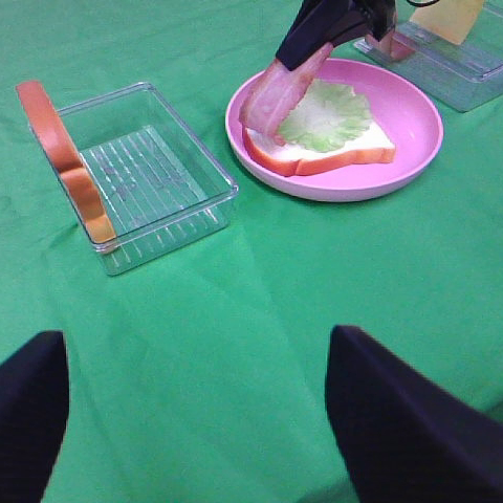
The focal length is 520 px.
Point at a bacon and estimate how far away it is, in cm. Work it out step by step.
Location: (279, 88)
Edge pixels: (263, 72), (304, 93)
Size in the image = √((304 − 263)² + (93 − 72)²) = 46 px
Real size ≈ 4.2 cm
Depth = focal length × real size ÷ size in the image = 520 × 4.2 ÷ 46 = 47.5 cm
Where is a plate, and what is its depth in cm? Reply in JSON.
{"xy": [402, 110], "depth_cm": 54.6}
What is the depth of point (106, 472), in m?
0.339
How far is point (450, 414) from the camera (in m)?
0.081
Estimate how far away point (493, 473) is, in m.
0.064
